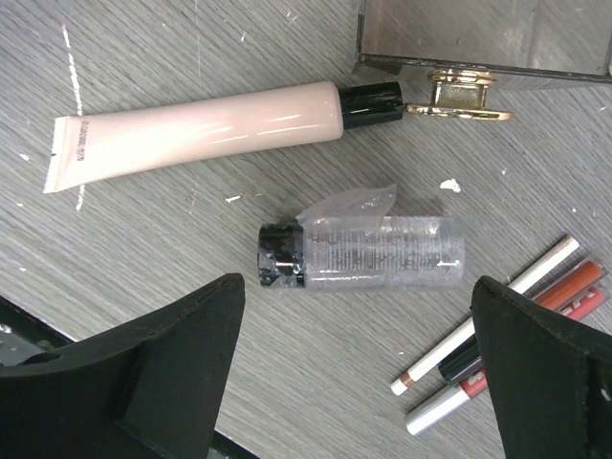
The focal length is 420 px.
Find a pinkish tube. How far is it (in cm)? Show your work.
Position in the image: (110, 145)
Endpoints: (51, 155), (400, 90)
Size in pixels = sqrt((400 - 51)^2 + (155 - 90)^2) = 355 px
Actual size: about 14.9 cm
Distance from the camera = focal length * actual size / size in pixels = 420 * 14.9 / 355 = 17.6 cm
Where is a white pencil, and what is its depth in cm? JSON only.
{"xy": [566, 246], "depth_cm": 21.3}
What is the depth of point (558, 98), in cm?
19.6
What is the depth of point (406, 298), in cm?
22.1
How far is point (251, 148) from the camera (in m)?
0.176
